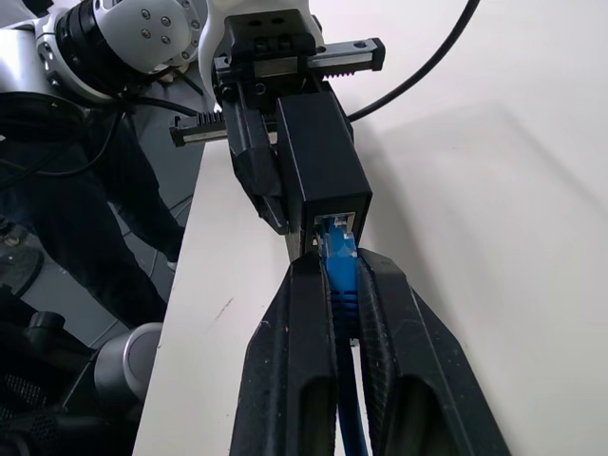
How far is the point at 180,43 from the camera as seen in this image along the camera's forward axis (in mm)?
230

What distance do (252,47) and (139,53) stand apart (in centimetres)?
12.7

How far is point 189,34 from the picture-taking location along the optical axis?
0.744 feet

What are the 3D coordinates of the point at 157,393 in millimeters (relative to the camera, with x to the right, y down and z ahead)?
(-77, 90, 201)

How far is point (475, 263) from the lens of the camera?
19.2 cm

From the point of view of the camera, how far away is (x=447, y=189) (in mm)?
228

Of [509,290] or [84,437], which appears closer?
[509,290]

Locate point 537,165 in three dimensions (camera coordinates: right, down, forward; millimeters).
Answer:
(140, -37, 219)

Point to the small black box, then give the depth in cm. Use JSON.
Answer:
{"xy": [321, 158], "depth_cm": 10.7}

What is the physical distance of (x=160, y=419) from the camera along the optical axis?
19.1 cm

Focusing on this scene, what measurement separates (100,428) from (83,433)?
15 mm

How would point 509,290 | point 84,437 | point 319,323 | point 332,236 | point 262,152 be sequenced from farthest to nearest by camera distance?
point 84,437 > point 509,290 > point 262,152 > point 332,236 > point 319,323

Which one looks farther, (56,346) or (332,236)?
(56,346)

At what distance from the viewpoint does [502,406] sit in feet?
0.494

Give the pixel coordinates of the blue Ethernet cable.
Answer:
[340,276]

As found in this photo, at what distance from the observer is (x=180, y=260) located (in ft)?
0.851

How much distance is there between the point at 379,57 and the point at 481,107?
0.138 metres

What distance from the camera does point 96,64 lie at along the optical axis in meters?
0.240

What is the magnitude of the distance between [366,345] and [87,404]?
361mm
